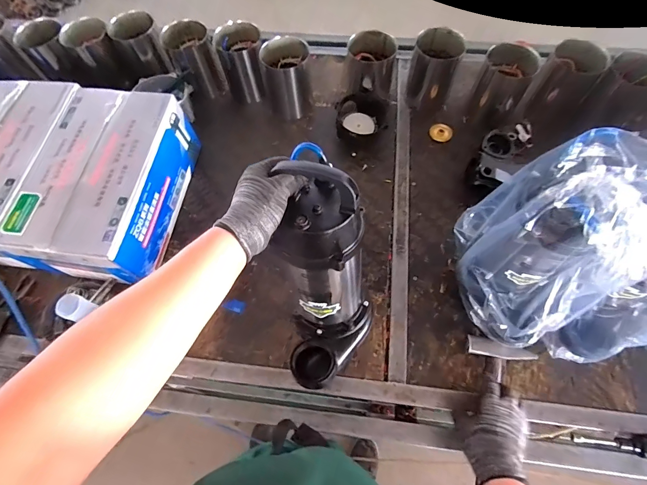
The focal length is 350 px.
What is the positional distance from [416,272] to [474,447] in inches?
13.56

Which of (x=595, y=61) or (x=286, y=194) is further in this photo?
(x=595, y=61)

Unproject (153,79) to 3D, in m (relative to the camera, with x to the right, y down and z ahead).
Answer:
(-0.461, -0.443, 0.941)

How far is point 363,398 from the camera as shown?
25.68 inches

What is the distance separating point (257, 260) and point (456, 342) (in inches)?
18.01

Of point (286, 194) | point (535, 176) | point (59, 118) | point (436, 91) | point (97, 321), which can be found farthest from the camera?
point (436, 91)

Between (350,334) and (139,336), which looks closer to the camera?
(139,336)

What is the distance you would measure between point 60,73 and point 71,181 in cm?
52.1

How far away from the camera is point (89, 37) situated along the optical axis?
3.041 feet

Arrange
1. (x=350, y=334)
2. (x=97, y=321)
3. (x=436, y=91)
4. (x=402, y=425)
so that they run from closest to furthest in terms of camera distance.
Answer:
(x=97, y=321)
(x=350, y=334)
(x=402, y=425)
(x=436, y=91)

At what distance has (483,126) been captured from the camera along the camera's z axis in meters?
0.93

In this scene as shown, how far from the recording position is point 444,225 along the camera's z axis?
0.80 meters

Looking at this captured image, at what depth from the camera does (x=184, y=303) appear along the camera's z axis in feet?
1.17

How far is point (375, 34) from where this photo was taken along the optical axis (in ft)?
2.87

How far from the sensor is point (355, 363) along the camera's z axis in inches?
27.08

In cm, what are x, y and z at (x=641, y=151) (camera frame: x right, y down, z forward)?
(35.5, -10.1, 38.7)

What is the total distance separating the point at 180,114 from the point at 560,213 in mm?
785

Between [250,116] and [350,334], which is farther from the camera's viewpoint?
[250,116]

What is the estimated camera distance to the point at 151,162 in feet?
2.35

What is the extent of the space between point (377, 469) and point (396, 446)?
109mm

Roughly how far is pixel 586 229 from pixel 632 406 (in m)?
0.47

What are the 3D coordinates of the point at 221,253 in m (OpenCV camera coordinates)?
(-0.113, 0.013, 0.383)

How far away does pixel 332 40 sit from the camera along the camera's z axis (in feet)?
3.50
